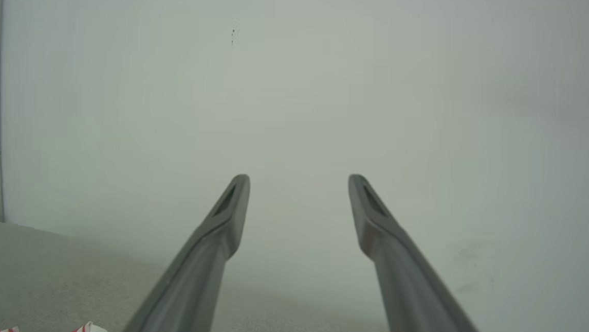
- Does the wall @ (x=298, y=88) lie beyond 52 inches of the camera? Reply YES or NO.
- NO
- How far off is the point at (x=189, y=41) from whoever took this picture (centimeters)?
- 63.2 centimeters
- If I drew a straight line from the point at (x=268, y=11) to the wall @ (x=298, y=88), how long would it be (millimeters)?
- 195 millimeters
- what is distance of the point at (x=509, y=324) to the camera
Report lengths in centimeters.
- 56.7 centimeters
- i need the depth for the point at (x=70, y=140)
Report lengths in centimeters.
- 71.8 centimeters
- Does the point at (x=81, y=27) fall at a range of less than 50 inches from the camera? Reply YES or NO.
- YES
